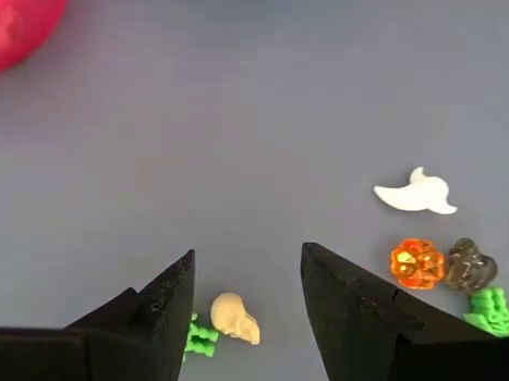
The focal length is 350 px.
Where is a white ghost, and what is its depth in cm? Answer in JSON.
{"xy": [421, 196], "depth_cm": 16.6}
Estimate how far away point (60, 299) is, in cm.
15.0
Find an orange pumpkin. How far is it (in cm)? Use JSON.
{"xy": [416, 266], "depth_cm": 16.1}
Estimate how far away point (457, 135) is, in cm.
18.3
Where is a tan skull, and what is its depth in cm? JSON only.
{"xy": [234, 322], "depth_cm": 14.3}
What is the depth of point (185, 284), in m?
0.087
